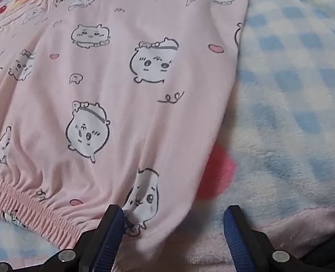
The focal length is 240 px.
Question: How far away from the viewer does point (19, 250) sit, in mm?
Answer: 128 mm

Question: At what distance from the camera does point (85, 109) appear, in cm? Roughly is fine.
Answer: 15 cm

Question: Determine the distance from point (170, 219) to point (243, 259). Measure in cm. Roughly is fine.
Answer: 4 cm

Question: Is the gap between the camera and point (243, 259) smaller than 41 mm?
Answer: no

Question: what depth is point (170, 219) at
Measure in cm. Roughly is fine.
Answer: 11 cm

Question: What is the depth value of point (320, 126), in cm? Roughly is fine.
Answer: 12 cm

